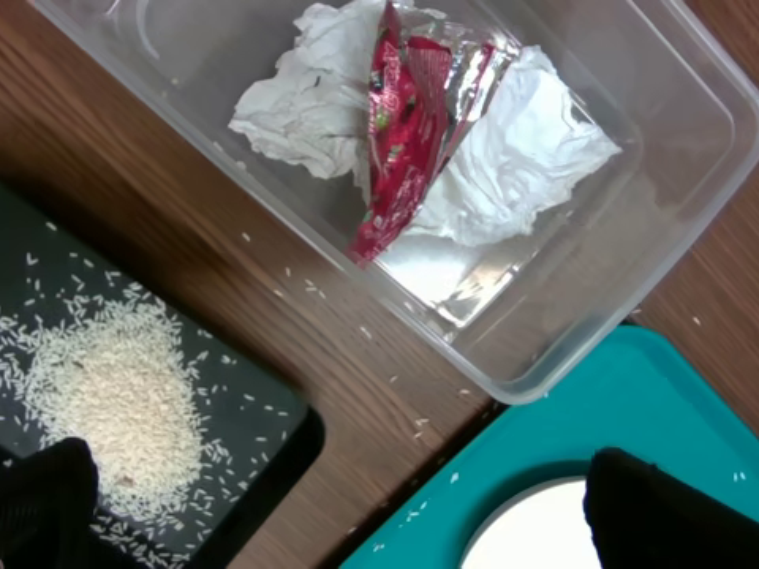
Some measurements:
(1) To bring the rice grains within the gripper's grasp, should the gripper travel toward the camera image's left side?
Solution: Yes
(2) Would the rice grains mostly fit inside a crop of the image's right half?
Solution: No
